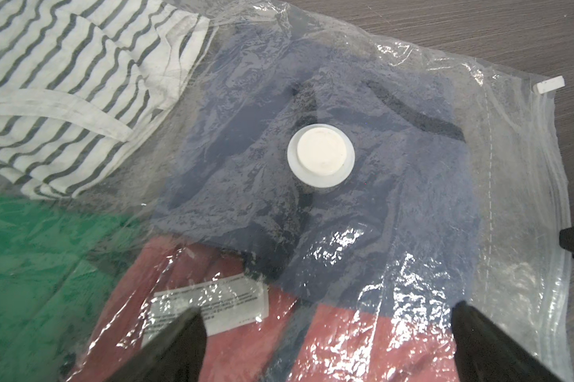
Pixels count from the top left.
[request] Can the hand, opened 30 mm, get around the white valve? Write 1 for yes and 0 for no.
[reply] 0
[request] What's the distance to the red garment from the camera position, in millimeters? Tell me briefly.
[reply] Somewhere near 184 mm.
[request] What distance separates the white valve from the camera, in millimeters? Tell me briefly.
[reply] Roughly 208 mm from the viewpoint.
